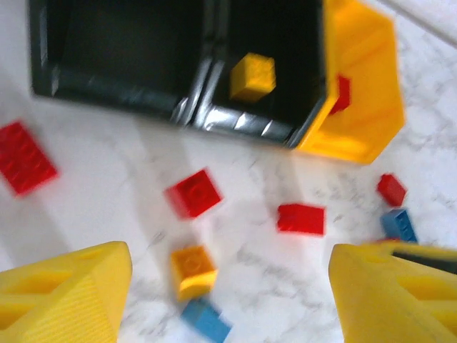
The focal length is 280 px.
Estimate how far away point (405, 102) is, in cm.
47.0
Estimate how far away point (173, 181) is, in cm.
26.7
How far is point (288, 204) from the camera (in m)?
0.300
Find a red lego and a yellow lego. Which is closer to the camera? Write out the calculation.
Red lego: at (343, 93), depth ≈ 35.1 cm
Yellow lego: at (253, 76), depth ≈ 27.7 cm
Compare the depths: 27.7 < 35.1
Closer to the camera: yellow lego
